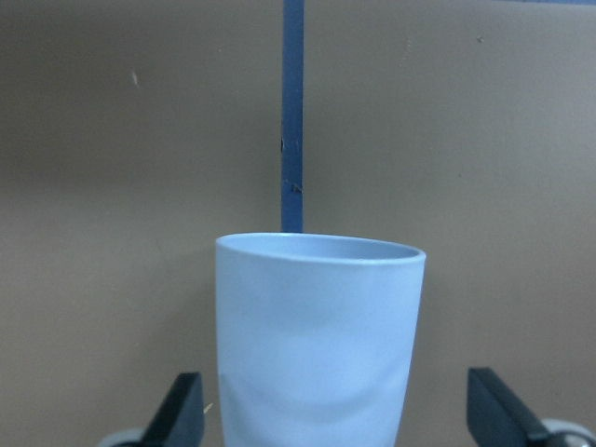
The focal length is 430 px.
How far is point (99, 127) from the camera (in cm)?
20.1
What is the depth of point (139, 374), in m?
0.201
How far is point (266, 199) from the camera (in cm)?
20.5
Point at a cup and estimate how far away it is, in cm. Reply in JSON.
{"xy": [318, 309], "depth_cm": 15.1}
